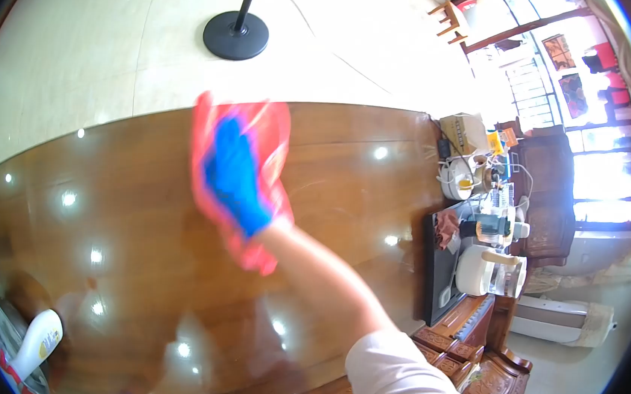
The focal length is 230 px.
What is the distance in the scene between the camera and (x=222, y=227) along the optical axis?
348 millimetres

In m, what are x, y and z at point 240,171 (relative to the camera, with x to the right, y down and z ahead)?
(-0.122, -0.041, 0.362)

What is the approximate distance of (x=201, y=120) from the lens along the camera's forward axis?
32.8 cm

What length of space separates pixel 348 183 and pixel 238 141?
0.759ft

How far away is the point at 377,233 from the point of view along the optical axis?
20.75 inches

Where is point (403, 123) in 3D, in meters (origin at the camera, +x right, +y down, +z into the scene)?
(0.237, -0.195, 0.566)

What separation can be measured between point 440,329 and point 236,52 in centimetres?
190.4

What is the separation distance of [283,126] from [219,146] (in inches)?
4.80

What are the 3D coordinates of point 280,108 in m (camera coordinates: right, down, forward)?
(-0.063, -0.163, 0.402)

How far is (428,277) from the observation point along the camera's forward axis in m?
0.57

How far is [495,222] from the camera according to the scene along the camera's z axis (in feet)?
1.93

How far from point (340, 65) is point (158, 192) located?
30.57 inches

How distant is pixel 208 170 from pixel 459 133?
26.75 inches

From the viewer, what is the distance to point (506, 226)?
1.772 ft

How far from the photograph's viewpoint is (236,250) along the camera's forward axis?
0.36 meters

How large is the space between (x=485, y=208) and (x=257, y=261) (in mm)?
871

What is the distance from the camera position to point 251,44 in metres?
0.87

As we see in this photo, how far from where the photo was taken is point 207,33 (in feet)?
2.57
